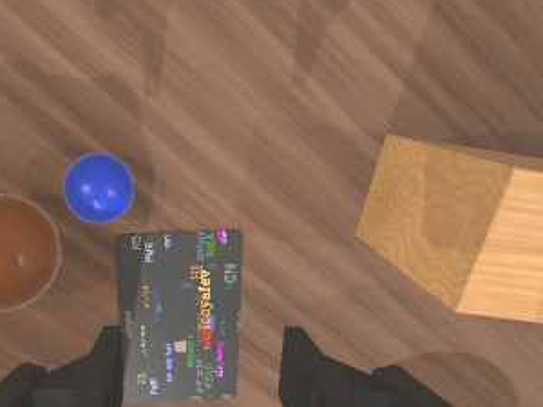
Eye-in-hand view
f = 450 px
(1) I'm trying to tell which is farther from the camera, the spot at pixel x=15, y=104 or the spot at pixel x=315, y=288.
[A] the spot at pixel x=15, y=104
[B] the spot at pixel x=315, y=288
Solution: B
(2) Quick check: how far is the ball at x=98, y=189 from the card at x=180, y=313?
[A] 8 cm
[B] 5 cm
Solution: A
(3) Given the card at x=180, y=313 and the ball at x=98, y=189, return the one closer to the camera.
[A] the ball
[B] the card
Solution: A
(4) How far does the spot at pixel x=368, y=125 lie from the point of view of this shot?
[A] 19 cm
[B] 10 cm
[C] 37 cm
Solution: A
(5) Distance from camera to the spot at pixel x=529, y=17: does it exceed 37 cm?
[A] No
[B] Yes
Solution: A
